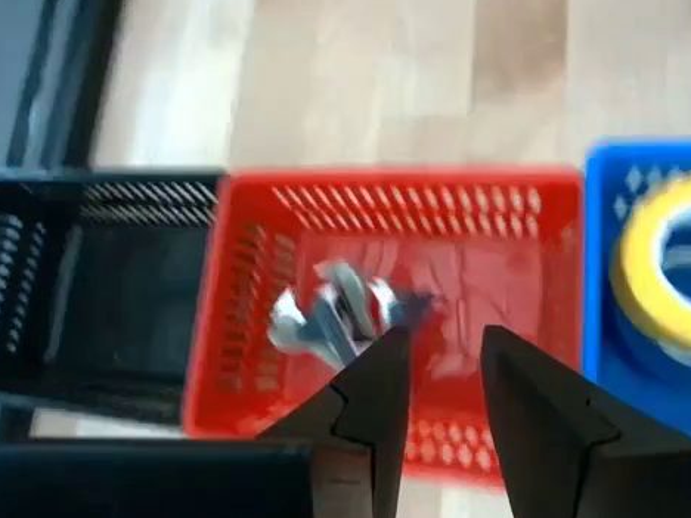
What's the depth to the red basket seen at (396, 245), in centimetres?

24 centimetres

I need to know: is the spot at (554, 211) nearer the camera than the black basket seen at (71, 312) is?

yes

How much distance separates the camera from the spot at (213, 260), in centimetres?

21 centimetres

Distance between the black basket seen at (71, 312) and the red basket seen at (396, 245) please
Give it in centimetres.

20 centimetres

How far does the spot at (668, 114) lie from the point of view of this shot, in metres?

0.21 metres

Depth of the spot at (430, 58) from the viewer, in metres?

0.26 metres

